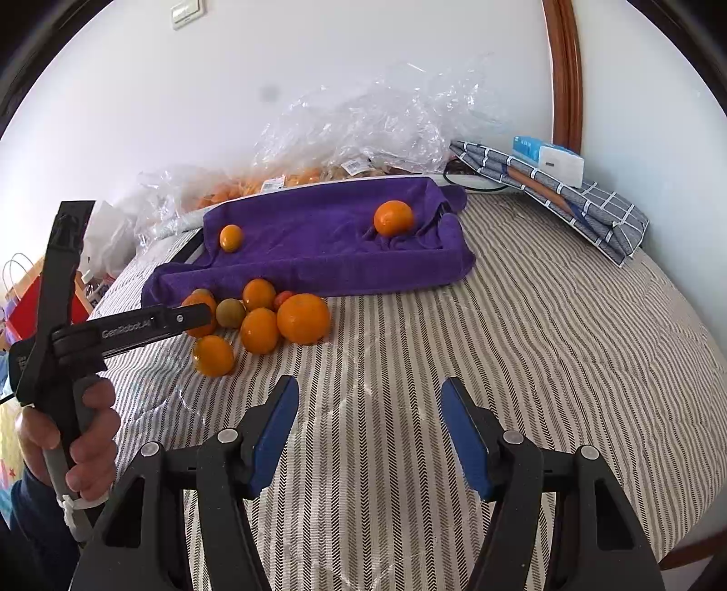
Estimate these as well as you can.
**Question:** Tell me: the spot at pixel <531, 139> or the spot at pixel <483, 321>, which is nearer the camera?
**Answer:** spot at pixel <483, 321>

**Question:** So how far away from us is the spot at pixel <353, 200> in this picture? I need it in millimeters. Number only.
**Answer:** 377

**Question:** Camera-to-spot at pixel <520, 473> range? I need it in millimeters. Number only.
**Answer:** 57

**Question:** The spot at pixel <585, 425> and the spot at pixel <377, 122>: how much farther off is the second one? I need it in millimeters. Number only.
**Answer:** 291

